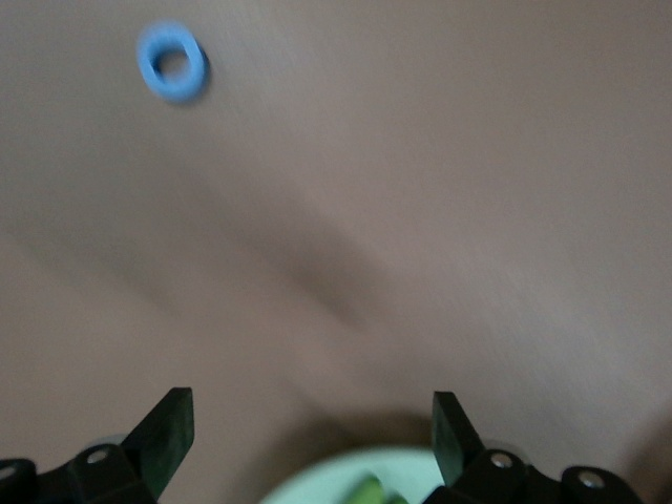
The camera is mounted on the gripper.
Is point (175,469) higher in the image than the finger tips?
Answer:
no
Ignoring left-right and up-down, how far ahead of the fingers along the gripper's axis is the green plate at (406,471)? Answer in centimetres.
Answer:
5.0 cm
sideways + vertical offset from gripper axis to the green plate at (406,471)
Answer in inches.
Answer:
1.8 in right, then 2.3 in down
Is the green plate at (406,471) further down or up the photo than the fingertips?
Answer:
down
